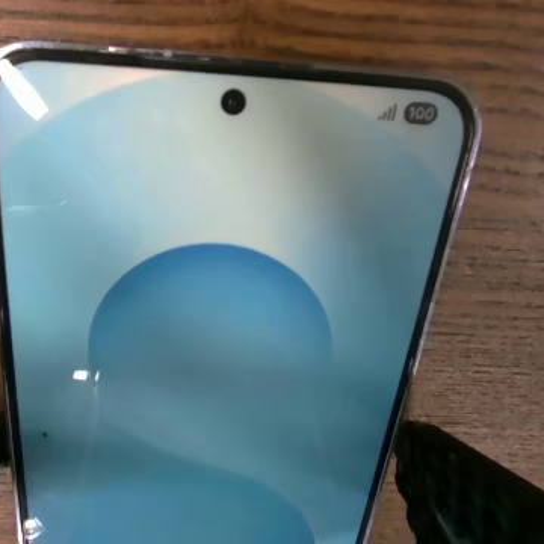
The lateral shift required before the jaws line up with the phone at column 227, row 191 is 4 mm to the right.
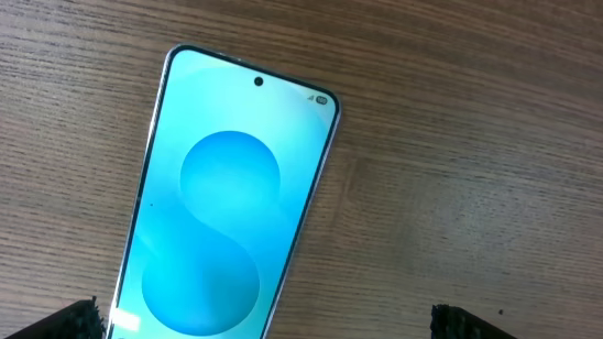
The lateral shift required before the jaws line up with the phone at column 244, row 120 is 11 mm to the left.
